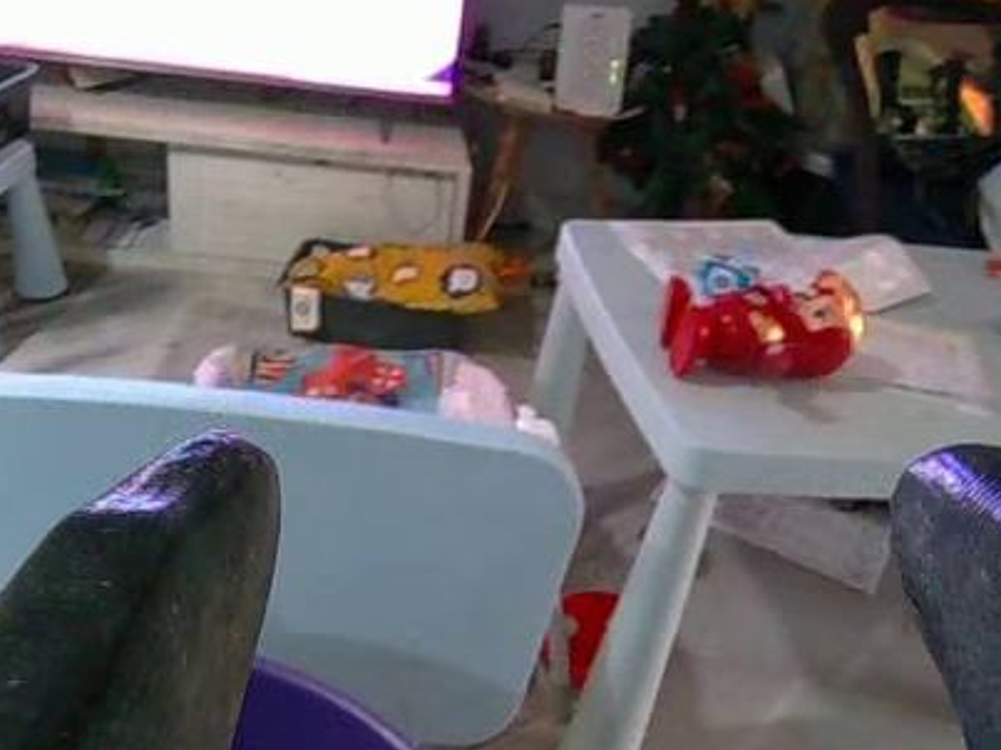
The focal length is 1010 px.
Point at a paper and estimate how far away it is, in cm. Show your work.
Location: (887, 279)
Opposite edges: (627, 242), (928, 280)
Size in the image = √((928 − 627)² + (280 − 242)²) = 303 px
True size ≈ 35.9 cm
Distance from the camera = focal length × true size / size in the image = 1010 × 35.9 / 303 = 119.7 cm
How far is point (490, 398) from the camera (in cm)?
124.7
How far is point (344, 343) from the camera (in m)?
1.775
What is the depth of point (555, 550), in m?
0.534
